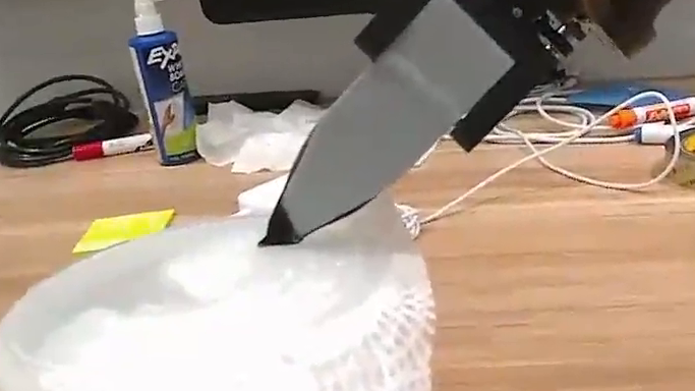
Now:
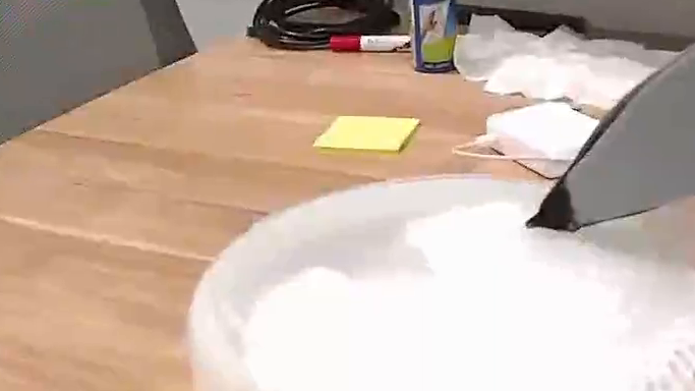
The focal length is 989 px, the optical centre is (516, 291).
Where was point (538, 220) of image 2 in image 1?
[267, 240]
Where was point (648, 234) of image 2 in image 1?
[355, 234]
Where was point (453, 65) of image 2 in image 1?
[197, 154]
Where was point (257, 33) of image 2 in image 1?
out of view
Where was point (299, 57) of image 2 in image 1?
[44, 172]
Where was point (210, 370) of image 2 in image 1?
out of view
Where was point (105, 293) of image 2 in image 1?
out of view
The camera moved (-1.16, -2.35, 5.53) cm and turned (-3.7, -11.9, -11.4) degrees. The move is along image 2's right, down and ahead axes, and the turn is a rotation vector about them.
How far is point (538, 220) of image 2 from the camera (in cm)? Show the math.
In image 1: (267, 240)
Lens distortion: small
Corrected for the turn = (267, 240) rotated by (3.7, 11.9, 11.4) degrees = (496, 151)
Disparity in y = 151 − 220 = -69 px
Pixels from centre = 151 − 291 = -140 px
Depth = (focal length × move down − pixels from centre × move ahead) / disparity = (989 × (-2.35) − (-140) × 5.53) / (-69) = (-2324.15 − (-774.2)) / (-69) = -1549.95 / (-69) = 22.5 cm
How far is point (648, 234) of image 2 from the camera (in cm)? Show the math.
In image 1: (355, 234)
Lens distortion: small
Corrected for the turn = (355, 234) rotated by (3.7, 11.9, 11.4) degrees = (581, 160)
Disparity in y = 160 − 234 = -74 px
Pixels from centre = 160 − 291 = -131 px
Depth = (focal length × move down − pixels from centre × move ahead) / disparity = (989 × (-2.35) − (-131) × 5.53) / (-74) = (-2324.15 − (-724.43)) / (-74) = -1599.72 / (-74) = 21.6 cm
